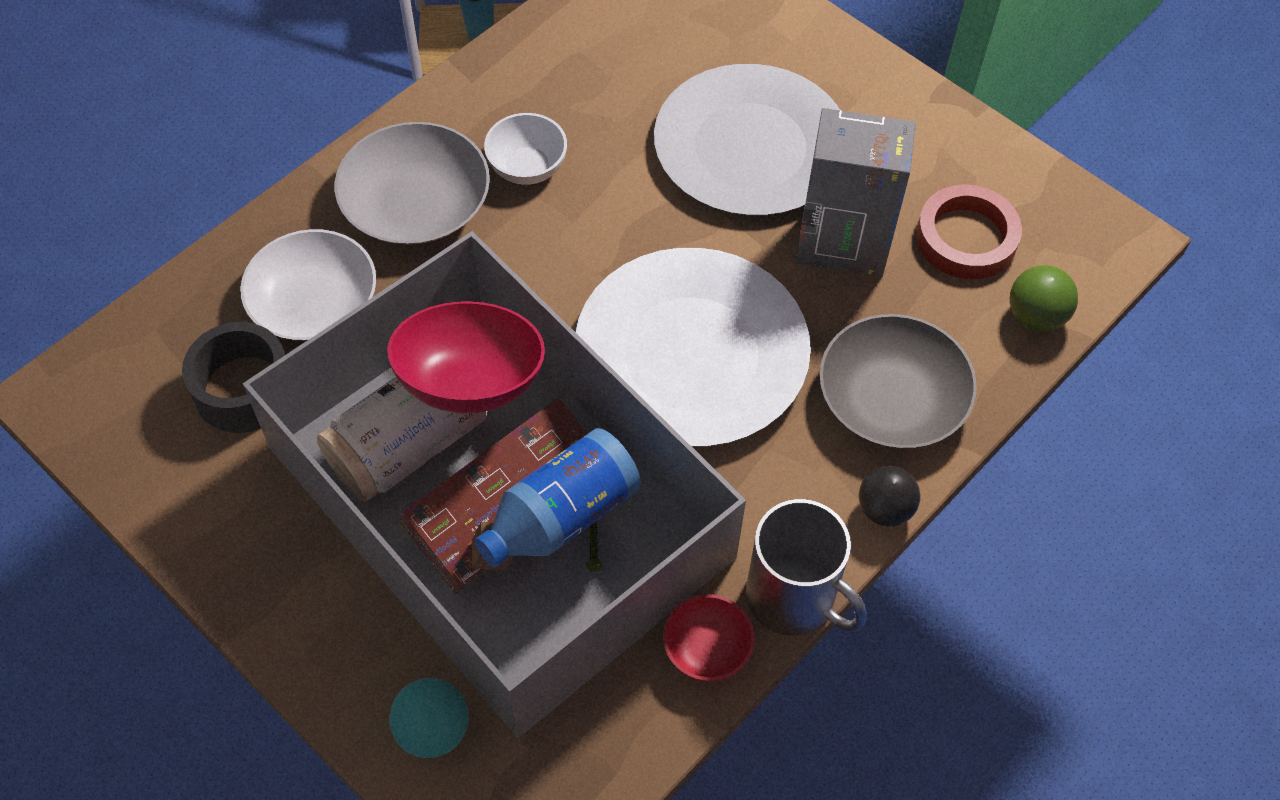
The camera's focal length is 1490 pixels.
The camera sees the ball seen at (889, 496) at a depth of 1.36 m.
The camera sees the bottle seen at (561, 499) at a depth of 1.27 m.
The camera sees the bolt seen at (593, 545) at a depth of 1.37 m.
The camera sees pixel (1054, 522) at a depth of 2.17 m.
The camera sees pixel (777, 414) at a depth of 1.44 m.
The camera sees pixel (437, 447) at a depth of 1.39 m.
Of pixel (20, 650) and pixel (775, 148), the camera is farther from pixel (20, 650).
